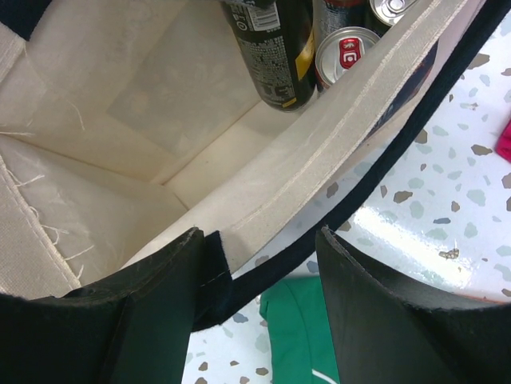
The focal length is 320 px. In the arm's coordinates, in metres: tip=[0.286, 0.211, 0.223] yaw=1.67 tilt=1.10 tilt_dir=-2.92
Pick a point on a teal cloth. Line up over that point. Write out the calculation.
Teal cloth: at (293, 308)
Going straight down, the gripper lands at: (258, 234)
Offset right in the picture ≈ -0.009 m (as if seen from straight overhead; perspective puts the point's pixel right of the landing spot)
Offset up in the picture ≈ -0.058 m
Picture right, in the arm's axes = (cos(yaw), sin(yaw)) = (cos(1.67), sin(1.67)) = (-0.099, 0.995)
Picture up, in the arm's axes = (-sin(yaw), cos(yaw)) = (-0.995, -0.099)
Move = offset right × picture right + offset up × picture up = -0.009 × (-0.099, 0.995) + (-0.058) × (-0.995, -0.099) = (0.059, -0.003) m
New position = tip + move = (0.286, 0.211) + (0.059, -0.003) = (0.345, 0.208) m
Length of the move = √(0.059² + (-0.003)²) = 0.059 m
Lined up before the move (within 0.02 m)? 0.059 ≥ 0.02, so no
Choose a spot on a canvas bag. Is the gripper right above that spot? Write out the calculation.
Canvas bag: at (249, 222)
Going straight down, the gripper lands at: (258, 234)
Offset right in the picture ≈ -0.002 m
Offset up in the picture ≈ 0.005 m
Picture right, in the arm's axes = (cos(yaw), sin(yaw)) = (cos(1.67), sin(1.67)) = (-0.099, 0.995)
Picture up, in the arm's axes = (-sin(yaw), cos(yaw)) = (-0.995, -0.099)
Move = offset right × picture right + offset up × picture up = -0.002 × (-0.099, 0.995) + 0.005 × (-0.995, -0.099) = (-0.005, -0.002) m
New position = tip + move = (0.286, 0.211) + (-0.005, -0.002) = (0.281, 0.209) m
Length of the move = √((-0.005)² + (-0.002)²) = 0.005 m
Lined up (within 0.02 m)? 0.005 < 0.02, so yes
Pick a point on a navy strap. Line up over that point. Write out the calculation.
Navy strap: at (236, 294)
Going straight down, the gripper lands at: (258, 234)
Offset right in the picture ≈ -0.011 m
Offset up in the picture ≈ -0.027 m
Picture right, in the arm's axes = (cos(yaw), sin(yaw)) = (cos(1.67), sin(1.67)) = (-0.099, 0.995)
Picture up, in the arm's axes = (-sin(yaw), cos(yaw)) = (-0.995, -0.099)
Move = offset right × picture right + offset up × picture up = -0.011 × (-0.099, 0.995) + (-0.027) × (-0.995, -0.099) = (0.028, -0.008) m
New position = tip + move = (0.286, 0.211) + (0.028, -0.008) = (0.314, 0.203) m
Length of the move = √(0.028² + (-0.008)²) = 0.029 m
Lined up before the move (within 0.02 m)? 0.029 ≥ 0.02, so no
